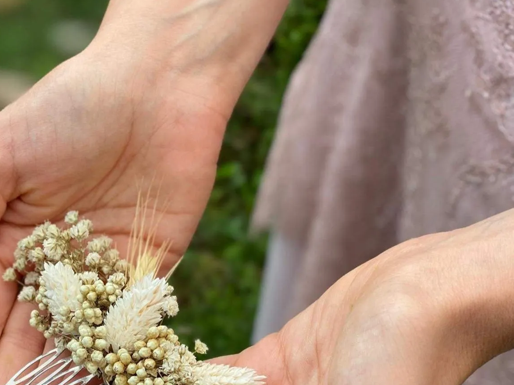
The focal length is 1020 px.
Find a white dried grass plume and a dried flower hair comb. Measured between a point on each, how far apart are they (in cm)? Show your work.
White dried grass plume: pixel (136, 312), depth ≈ 38.4 cm
Dried flower hair comb: pixel (129, 365), depth ≈ 38.5 cm
Gap in the image plane ≈ 2.0 cm
Depth gap = 38.5 - 38.4 = 0.1 cm
Total distance = √(gap in the image plane² + depth gap²) = √(2.0² + 0.1²) = 2.0 cm
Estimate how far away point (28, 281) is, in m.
0.409
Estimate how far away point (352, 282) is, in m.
0.375
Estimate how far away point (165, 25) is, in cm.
42.2
